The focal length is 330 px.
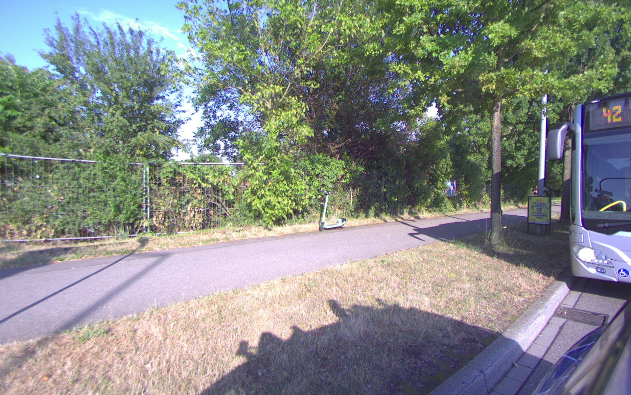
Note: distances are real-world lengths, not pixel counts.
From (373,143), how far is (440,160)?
146 inches

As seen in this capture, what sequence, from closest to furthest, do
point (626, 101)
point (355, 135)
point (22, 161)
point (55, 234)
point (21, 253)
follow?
point (626, 101) < point (21, 253) < point (22, 161) < point (55, 234) < point (355, 135)

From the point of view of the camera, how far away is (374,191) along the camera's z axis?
1280cm

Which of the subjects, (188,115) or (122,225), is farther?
(188,115)

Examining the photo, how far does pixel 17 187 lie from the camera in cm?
752

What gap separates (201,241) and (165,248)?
873 mm

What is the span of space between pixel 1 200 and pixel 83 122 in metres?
2.38

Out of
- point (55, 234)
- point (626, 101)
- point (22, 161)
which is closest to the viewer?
point (626, 101)

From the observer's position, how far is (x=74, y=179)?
778cm

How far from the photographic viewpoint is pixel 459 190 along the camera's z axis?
19.2m

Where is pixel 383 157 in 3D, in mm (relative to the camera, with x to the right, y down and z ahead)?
(2967, -1441, 13387)

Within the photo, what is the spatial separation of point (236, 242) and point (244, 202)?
1960 millimetres

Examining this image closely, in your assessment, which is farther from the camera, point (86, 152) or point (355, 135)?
point (355, 135)

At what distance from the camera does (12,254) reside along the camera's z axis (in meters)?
5.36

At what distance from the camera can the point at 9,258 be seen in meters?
5.30

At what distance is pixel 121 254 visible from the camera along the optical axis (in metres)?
6.05

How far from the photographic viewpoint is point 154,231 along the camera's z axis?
8.58 m

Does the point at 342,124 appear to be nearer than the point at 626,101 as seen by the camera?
No

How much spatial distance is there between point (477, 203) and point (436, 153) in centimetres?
896

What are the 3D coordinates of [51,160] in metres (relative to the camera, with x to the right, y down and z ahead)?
(-5.94, -0.74, 7.47)

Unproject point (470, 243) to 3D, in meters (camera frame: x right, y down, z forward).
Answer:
(3.95, 1.17, 8.09)

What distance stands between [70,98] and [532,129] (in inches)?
609

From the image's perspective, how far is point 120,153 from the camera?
8357 mm
